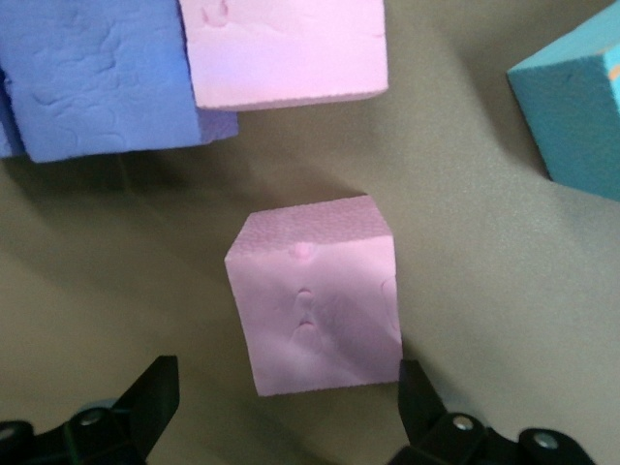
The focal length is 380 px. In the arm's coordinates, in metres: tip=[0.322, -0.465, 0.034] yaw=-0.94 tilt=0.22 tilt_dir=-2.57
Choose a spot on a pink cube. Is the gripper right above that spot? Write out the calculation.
Pink cube: at (315, 295)
Going straight down, the gripper lands at: (289, 378)
Gap right in the picture ≈ 0.013 m
Gap up in the picture ≈ 0.047 m
Picture right, in the arm's axes = (cos(yaw), sin(yaw)) = (cos(-0.94), sin(-0.94)) = (0.590, -0.808)
Picture up, in the arm's axes = (-sin(yaw), cos(yaw)) = (0.808, 0.590)
Move = gap right * picture right + gap up * picture up = 0.013 * (0.590, -0.808) + 0.047 * (0.808, 0.590) = (0.046, 0.017) m
New position = tip + move = (0.322, -0.465) + (0.046, 0.017) = (0.368, -0.448) m
Length of the move = sqrt(0.046^2 + 0.017^2) = 0.049 m
Lined up (within 0.02 m)? 0.049 >= 0.02, so no
